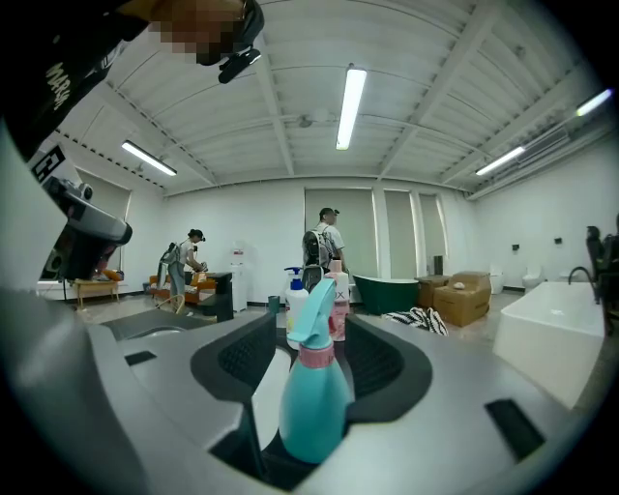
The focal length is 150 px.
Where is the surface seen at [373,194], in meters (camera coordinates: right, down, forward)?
(1.369, -1.064, 2.910)

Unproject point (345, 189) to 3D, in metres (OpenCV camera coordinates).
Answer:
(0.778, -1.188, 3.036)

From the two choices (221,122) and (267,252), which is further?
(267,252)

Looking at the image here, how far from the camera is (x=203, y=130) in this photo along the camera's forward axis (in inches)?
61.57

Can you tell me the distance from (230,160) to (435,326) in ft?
12.103

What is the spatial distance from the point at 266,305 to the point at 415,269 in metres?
3.170

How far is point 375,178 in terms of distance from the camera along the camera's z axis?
9.562 feet

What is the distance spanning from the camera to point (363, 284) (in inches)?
92.58

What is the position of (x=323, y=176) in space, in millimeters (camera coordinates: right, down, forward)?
(286, -1456, 2959)

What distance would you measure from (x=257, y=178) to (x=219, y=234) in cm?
146.8

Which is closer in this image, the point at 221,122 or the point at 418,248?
the point at 221,122

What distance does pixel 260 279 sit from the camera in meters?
2.727

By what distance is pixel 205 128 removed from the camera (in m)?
1.537

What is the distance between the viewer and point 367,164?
2.697m

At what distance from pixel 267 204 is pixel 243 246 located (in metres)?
0.987

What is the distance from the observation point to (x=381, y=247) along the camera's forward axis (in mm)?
2736

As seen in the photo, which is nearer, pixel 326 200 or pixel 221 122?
pixel 221 122

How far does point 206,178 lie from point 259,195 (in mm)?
1273

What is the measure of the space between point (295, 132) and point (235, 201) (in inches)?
75.43

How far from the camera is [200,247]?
2846 millimetres

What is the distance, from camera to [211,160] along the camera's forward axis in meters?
2.296
